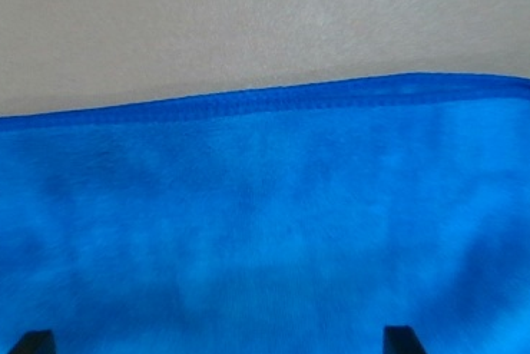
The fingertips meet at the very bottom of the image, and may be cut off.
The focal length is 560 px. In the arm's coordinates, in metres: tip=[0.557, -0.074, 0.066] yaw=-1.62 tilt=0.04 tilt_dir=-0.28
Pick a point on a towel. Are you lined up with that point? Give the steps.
Towel: pixel (217, 250)
Where the gripper would land: (228, 266)
Offset right in the image ≈ -0.004 m
Offset up in the image ≈ 0.007 m
Image right, in the arm's axes = (cos(yaw), sin(yaw)) = (cos(-1.62), sin(-1.62)) = (-0.049, -0.999)
Image up, in the arm's axes = (-sin(yaw), cos(yaw)) = (0.999, -0.049)
Move = offset right × image right + offset up × image up = -0.004 × (-0.049, -0.999) + 0.007 × (0.999, -0.049) = (0.007, 0.004) m
New position = tip + move = (0.557, -0.074) + (0.007, 0.004) = (0.564, -0.070) m
Length of the move = √(0.007² + 0.004²) = 0.008 m
Lined up (within 0.02 m)? 0.008 < 0.02, so yes
